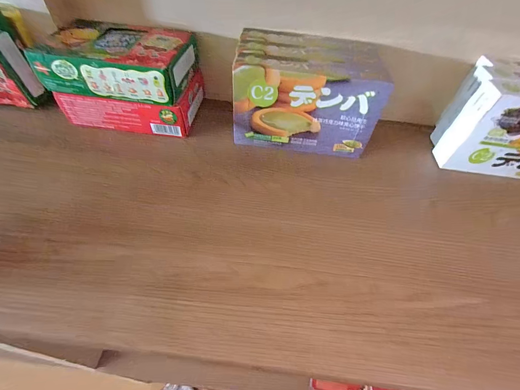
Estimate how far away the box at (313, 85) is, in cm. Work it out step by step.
Edges: (232, 91), (393, 91)
Real size: about 17.9 cm
Apparent size = 393 - 232 = 161 px
Focal length: about 260 px
Depth = focal length * real size / apparent size = 260 * 17.9 / 161 = 28.9 cm
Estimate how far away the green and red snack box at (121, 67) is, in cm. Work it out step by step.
Edges: (24, 50), (195, 69)
Real size: about 18.5 cm
Apparent size = sqrt((195 - 24)^2 + (69 - 50)^2) = 172 px
Depth = focal length * real size / apparent size = 260 * 18.5 / 172 = 28.0 cm
